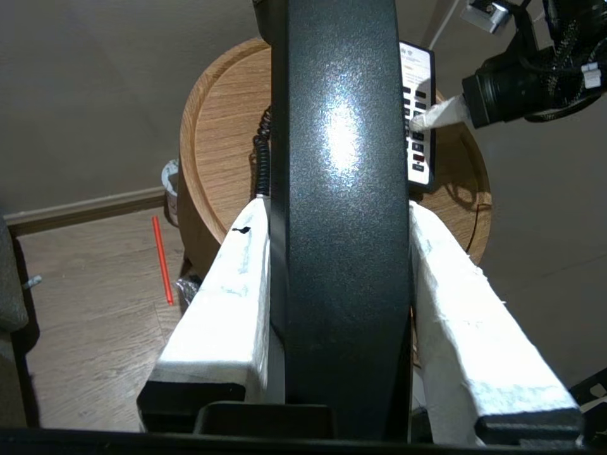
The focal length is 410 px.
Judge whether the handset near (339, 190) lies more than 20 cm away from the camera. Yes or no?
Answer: No
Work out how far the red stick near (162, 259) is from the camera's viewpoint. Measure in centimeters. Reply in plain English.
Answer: About 103.7 cm from the camera.
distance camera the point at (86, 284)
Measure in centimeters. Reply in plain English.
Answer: The depth is 96.3 cm.
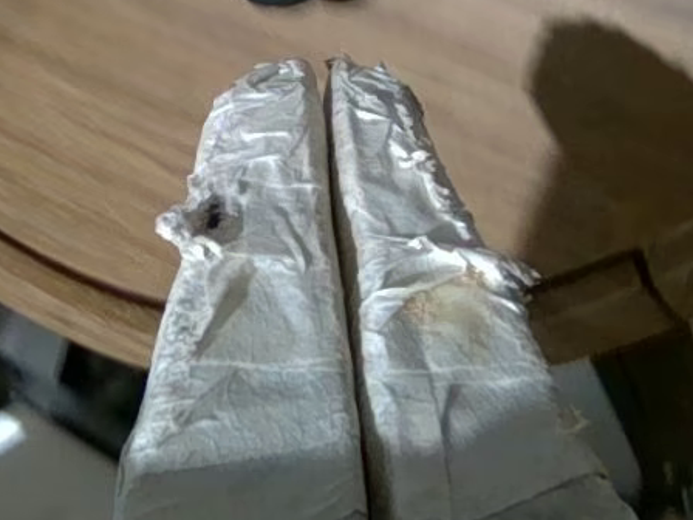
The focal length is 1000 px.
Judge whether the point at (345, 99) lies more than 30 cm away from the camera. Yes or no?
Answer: No
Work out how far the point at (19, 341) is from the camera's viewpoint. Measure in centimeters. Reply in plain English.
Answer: About 53.8 cm from the camera.
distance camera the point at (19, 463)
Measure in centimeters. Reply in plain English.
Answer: The depth is 46.8 cm.
